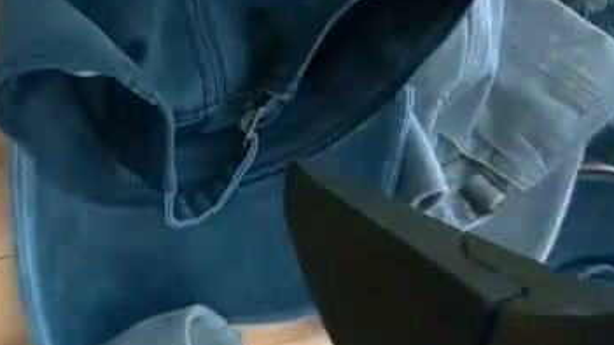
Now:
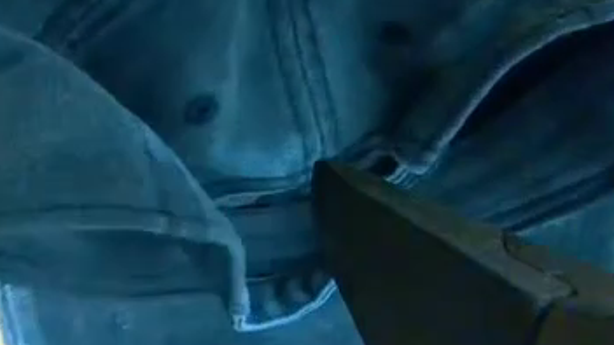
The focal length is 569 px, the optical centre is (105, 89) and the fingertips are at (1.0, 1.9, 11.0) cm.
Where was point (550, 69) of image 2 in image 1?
[351, 27]
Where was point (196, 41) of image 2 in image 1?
[134, 0]
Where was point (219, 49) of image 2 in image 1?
[148, 9]
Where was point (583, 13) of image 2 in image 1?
out of view
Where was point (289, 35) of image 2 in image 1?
[191, 6]
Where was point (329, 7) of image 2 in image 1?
out of view
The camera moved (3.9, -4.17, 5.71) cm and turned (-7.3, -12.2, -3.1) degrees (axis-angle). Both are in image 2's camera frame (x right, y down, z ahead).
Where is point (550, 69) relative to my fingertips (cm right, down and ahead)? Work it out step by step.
In image 1: (351, 27)
Lens distortion: small
With the camera's turn undone = (351, 27) rotated by (7.3, 12.2, 3.1) degrees = (526, -42)
Parallax in y = -42 - 69 = -111 px
Pixels from centre = -42 - 89 = -131 px
Depth = (focal length * move down - pixels from centre * move ahead) / parallax = (569 * (-4.17) - (-131) * 5.71) / (-111) = (-2372.73 - (-748.01)) / (-111) = -1624.72 / (-111) = 14.6 cm
Right of the camera: about 11.6 cm
Down from the camera: about -0.5 cm
Offset = (right, down, depth) - fingertips = (11.6, -0.5, 14.6) - (1.0, 1.9, 11.0) = (10.6, -2.4, 3.6) cm
Between the fingers? no
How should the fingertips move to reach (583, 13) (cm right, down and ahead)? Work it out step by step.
In image 1: out of view, so can't triangulate
Depth: about 14.1 cm
Right of the camera: about 12.0 cm
Down from the camera: about -1.9 cm
Offset = (right, down, depth) - fingertips = (12.0, -1.9, 14.1) - (1.0, 1.9, 11.0) = (11.0, -3.8, 3.1) cm
Between the fingers? no
